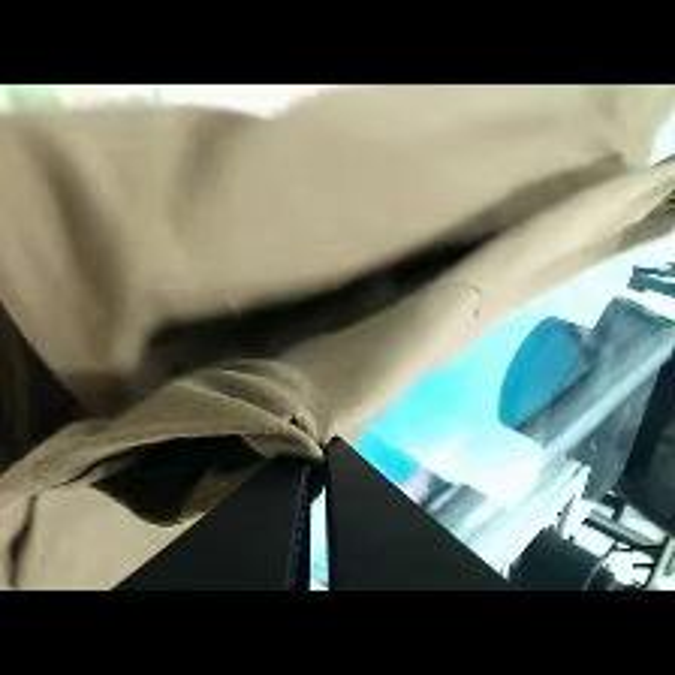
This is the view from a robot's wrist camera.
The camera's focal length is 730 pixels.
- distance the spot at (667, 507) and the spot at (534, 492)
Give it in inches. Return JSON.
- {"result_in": 39.8}
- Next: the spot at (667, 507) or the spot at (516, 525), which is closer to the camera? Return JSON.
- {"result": "spot at (516, 525)"}
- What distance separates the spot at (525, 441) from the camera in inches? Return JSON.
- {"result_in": 29.1}
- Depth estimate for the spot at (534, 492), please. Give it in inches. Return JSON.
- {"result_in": 32.6}
